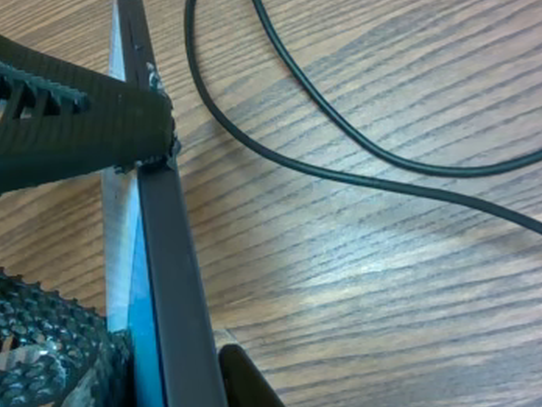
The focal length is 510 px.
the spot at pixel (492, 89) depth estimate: 268 mm
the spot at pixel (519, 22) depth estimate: 274 mm
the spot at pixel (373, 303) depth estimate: 253 mm
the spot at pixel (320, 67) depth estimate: 284 mm
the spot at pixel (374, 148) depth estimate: 267 mm
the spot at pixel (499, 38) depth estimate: 274 mm
